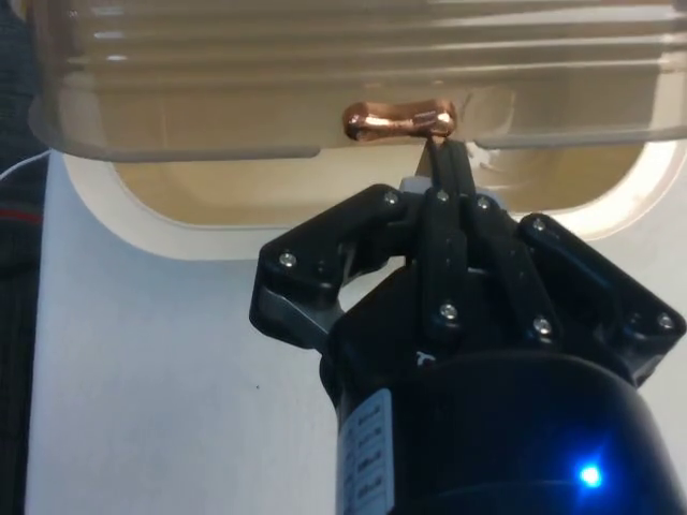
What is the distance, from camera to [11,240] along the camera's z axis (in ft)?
4.327

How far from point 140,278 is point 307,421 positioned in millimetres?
177

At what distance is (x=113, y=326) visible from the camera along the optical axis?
20.57 inches

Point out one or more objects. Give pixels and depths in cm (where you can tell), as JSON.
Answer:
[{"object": "lifted lid", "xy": [322, 64]}, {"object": "small copper handle", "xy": [397, 118]}, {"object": "box", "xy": [322, 182], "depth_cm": 50.0}]

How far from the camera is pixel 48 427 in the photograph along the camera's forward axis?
538 mm

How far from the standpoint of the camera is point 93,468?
1.784 feet

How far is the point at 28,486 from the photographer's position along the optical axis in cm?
54.9

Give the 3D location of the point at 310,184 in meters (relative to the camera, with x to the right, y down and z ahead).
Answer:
(-0.027, -0.065, 0.500)

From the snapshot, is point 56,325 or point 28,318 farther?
point 28,318

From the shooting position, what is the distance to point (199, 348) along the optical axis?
525 mm

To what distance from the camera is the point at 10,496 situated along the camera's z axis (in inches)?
52.18

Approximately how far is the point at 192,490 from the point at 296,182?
27.0 centimetres

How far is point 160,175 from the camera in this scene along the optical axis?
46.6cm

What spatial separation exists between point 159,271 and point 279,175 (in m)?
0.122

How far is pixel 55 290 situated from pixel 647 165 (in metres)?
0.431

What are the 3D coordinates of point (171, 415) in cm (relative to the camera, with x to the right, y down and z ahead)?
(-14.2, 12.0, 53.5)

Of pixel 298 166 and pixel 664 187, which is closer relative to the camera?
pixel 664 187

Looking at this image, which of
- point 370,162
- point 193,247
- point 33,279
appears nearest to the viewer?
point 193,247
